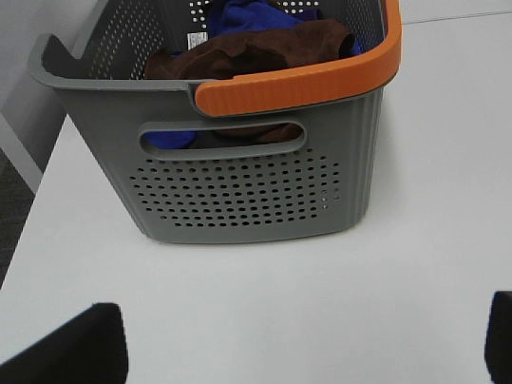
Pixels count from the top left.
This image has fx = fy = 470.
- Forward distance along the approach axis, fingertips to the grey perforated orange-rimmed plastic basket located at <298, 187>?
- 272 millimeters
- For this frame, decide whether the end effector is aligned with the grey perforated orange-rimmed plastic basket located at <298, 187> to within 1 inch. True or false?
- false
